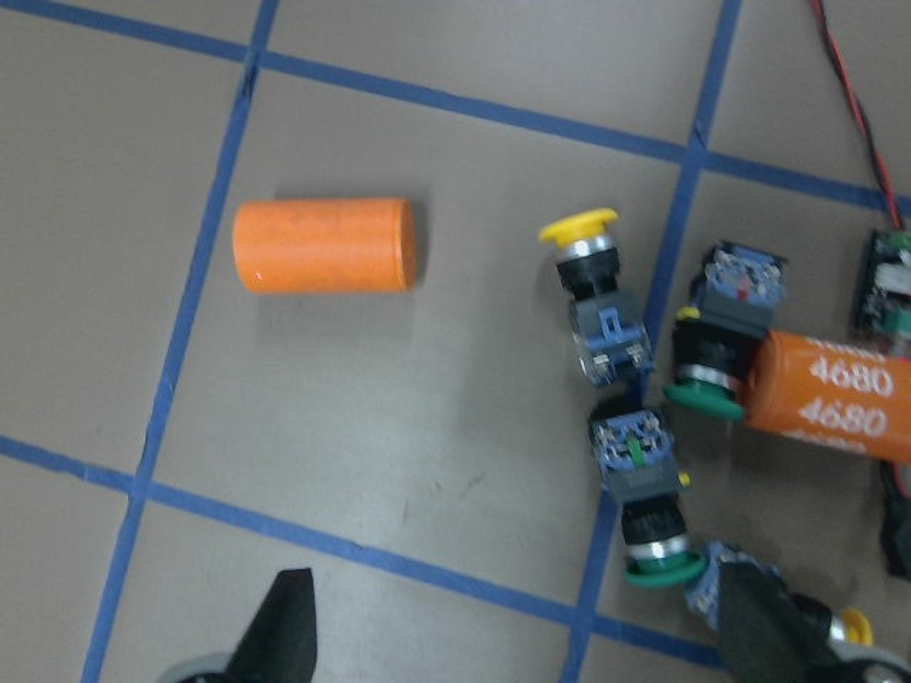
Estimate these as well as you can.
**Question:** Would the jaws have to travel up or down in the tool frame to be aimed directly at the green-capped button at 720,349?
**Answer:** up

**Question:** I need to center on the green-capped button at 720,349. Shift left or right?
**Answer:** right

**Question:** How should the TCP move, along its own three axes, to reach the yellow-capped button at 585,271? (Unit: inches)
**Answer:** right: 1.8, up: 2.9 and forward: 6.1

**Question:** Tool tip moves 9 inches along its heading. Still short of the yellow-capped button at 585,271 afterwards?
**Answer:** no

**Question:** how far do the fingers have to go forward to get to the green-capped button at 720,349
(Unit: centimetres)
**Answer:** 15.1

